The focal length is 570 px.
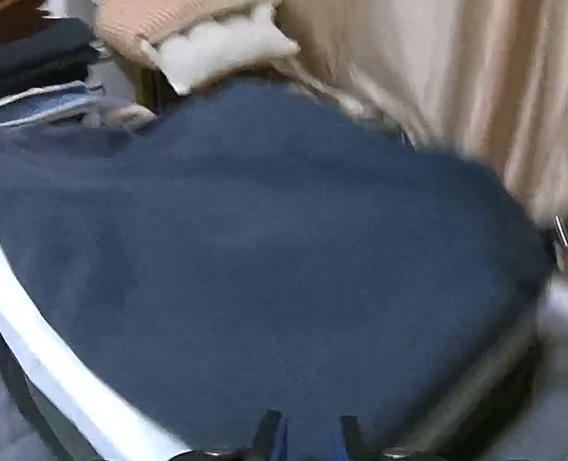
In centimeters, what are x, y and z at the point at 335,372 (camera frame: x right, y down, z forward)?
(2.0, 5.6, 21.9)

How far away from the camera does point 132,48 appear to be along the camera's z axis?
135.2 cm

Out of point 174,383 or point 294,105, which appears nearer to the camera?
point 174,383

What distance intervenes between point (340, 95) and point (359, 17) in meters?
0.20

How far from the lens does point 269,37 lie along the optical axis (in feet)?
4.50

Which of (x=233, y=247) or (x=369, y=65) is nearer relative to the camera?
(x=233, y=247)

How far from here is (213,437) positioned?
19.5 centimetres

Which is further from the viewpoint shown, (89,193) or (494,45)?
(494,45)

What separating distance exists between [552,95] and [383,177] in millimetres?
811

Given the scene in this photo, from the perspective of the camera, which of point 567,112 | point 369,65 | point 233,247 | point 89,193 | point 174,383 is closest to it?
point 174,383

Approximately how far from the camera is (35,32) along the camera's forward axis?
677mm

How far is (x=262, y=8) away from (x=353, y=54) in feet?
1.00

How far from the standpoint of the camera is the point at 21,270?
0.961 feet

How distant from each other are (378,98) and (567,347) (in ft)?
3.26

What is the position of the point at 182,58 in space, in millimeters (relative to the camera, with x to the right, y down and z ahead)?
(-242, -411, 1298)

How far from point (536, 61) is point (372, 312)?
3.164 ft

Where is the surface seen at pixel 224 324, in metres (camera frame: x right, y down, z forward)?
(-0.026, 0.041, 0.247)

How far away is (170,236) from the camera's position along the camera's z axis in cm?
30.9

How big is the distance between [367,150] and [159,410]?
215 mm

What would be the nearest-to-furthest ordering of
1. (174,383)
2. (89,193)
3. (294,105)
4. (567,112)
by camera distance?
(174,383), (89,193), (294,105), (567,112)

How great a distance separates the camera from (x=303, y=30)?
143.5 cm

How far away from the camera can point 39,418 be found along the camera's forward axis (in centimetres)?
31.6

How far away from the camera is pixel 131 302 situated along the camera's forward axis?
0.27 meters
